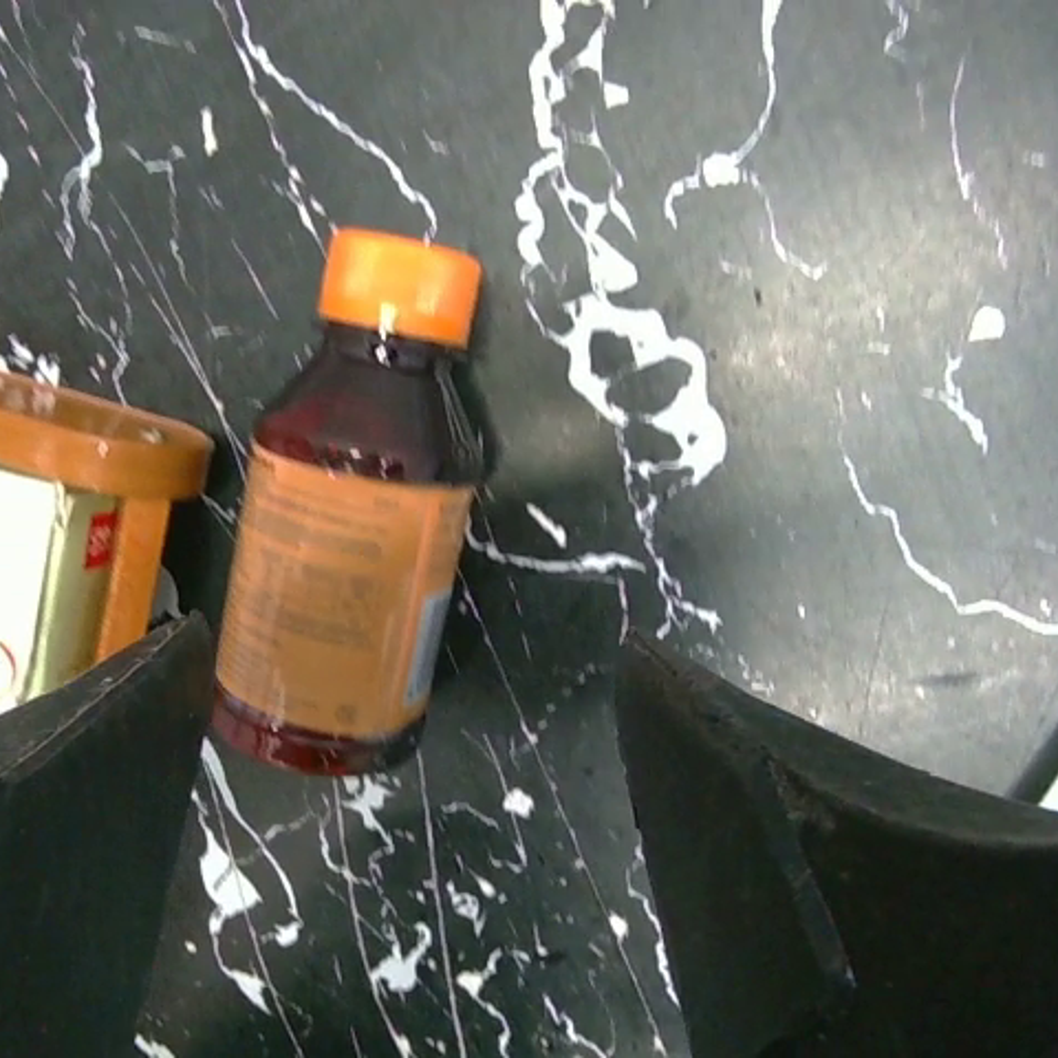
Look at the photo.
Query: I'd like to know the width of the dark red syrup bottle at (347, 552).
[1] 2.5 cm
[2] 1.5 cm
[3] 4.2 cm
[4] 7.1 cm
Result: 3
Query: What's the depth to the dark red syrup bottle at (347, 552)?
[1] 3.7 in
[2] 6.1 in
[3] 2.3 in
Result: 2
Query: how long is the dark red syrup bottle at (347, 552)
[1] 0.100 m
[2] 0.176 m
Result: 1
